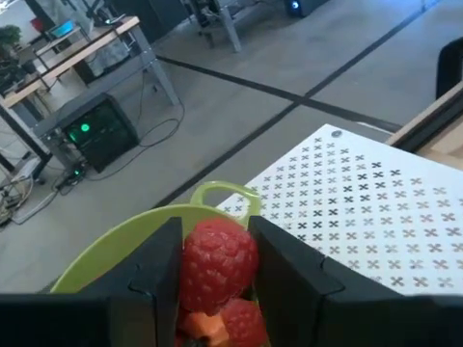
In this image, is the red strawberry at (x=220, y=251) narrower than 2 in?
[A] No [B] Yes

[B] Yes

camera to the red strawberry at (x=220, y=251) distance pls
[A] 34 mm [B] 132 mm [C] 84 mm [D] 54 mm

[C] 84 mm

